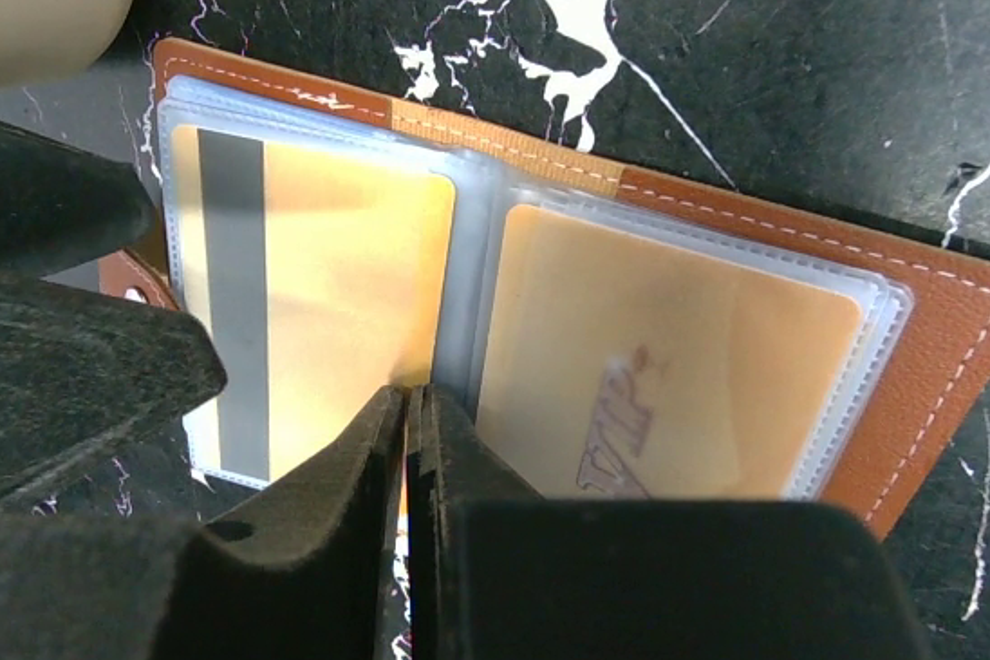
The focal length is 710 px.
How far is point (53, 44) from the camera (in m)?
0.131
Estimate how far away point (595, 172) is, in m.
0.117
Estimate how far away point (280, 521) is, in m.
0.076
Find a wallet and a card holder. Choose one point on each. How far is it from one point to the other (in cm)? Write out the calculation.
Wallet: pixel (647, 333), depth ≈ 12.0 cm
Card holder: pixel (924, 319), depth ≈ 10.2 cm
Gap across the image ≈ 3.6 cm
Depth gap = 12.0 - 10.2 = 1.8 cm
Distance = √(gap across the image² + depth gap²) = √(3.6² + 1.8²) = 4.0 cm
